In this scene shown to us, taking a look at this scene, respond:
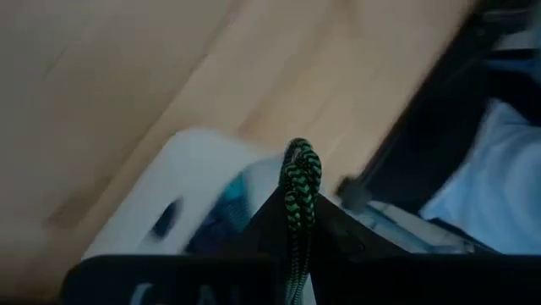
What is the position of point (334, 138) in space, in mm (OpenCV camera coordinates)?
(59, -16, 261)

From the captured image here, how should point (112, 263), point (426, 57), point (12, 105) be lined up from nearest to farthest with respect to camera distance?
point (112, 263), point (12, 105), point (426, 57)

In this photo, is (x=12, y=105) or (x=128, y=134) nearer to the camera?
(x=12, y=105)

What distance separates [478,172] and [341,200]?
76.1cm

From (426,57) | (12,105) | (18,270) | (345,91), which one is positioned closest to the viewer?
(12,105)

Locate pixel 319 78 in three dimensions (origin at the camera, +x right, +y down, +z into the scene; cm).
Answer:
(3.9, -6.3, 22.3)

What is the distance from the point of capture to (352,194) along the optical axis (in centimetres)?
30.3

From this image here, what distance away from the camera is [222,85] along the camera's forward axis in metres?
0.174

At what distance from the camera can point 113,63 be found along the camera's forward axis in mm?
135

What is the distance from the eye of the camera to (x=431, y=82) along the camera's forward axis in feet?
1.094

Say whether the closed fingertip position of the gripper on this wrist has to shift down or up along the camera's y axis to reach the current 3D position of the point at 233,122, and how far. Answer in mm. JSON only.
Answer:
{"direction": "up", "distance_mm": 41}

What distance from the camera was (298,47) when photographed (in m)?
0.200

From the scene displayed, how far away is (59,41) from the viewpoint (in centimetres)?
12.0

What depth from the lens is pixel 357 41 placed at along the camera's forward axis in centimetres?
23.6

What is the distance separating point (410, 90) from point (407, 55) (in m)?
0.045

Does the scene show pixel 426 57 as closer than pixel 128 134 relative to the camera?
No

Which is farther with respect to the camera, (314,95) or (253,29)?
(314,95)

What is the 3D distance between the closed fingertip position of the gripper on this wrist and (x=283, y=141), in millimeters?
117

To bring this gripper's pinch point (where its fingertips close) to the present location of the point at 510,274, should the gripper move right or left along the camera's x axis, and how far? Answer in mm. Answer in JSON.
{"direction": "right", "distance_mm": 21}

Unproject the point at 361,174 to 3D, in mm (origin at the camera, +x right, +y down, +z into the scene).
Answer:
(102, 23, 313)

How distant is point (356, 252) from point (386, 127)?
281mm

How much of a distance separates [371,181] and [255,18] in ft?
0.793

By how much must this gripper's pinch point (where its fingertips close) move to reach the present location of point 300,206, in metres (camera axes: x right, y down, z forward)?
(-0.001, -0.003, -0.023)

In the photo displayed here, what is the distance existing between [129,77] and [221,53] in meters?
0.054

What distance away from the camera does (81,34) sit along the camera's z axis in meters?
0.124

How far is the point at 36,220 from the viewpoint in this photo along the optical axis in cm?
13.8

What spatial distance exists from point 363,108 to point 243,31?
154 mm
